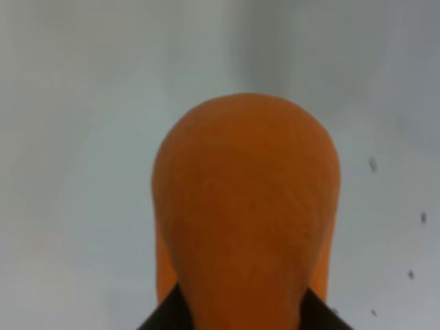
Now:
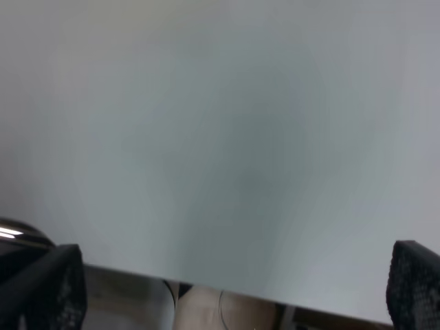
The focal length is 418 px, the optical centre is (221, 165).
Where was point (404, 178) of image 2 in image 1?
out of view
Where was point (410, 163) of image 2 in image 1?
out of view
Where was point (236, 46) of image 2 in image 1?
out of view
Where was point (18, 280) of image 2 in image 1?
on the gripper
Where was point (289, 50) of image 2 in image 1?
out of view
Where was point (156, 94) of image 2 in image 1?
out of view
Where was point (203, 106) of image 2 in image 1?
out of view
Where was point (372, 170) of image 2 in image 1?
out of view
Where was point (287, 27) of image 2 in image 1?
out of view
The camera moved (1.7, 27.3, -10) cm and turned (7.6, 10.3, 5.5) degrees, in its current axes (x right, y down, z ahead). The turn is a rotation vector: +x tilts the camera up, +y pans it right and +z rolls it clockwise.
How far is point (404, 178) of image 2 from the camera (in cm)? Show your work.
Match in image 1: out of view, so can't triangulate
Depth ~ 35.3 cm
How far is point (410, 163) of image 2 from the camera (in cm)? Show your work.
Match in image 1: out of view, so can't triangulate
Depth ~ 35.3 cm
